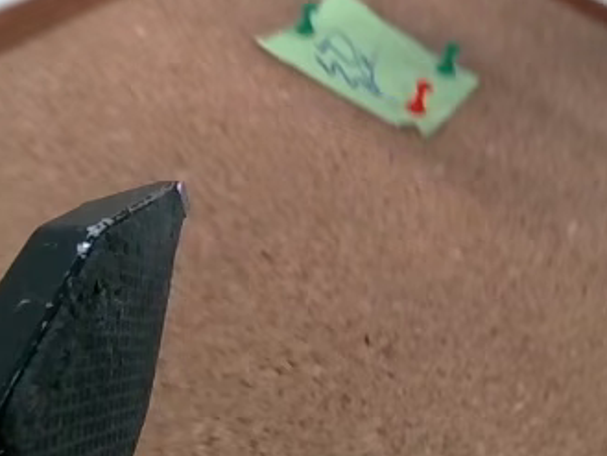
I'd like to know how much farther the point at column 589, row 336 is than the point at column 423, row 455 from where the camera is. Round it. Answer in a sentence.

Along the optical axis, the point at column 589, row 336 is offset behind the point at column 423, row 455 by 3 centimetres.

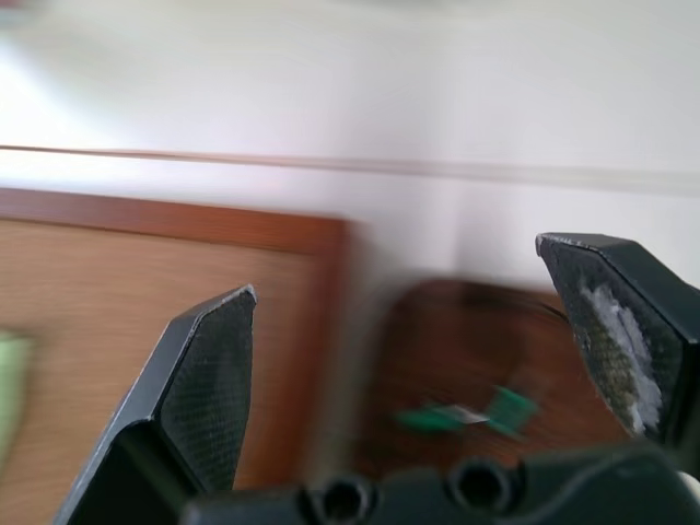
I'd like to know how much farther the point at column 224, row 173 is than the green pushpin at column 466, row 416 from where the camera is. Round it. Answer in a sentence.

Along the optical axis, the point at column 224, row 173 is offset behind the green pushpin at column 466, row 416 by 5 centimetres.

